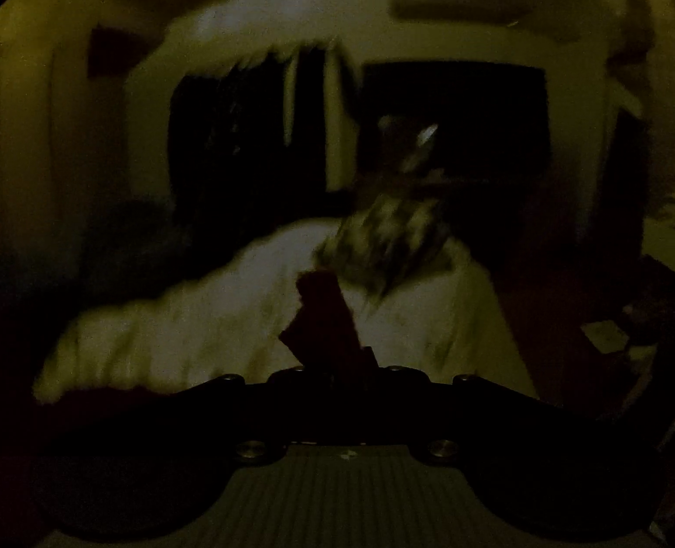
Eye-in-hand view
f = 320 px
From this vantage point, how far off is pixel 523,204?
Looks like 5 feet.
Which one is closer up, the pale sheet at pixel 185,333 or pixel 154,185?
Should be the pale sheet at pixel 185,333.
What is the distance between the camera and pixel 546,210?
I'd estimate 5 feet.
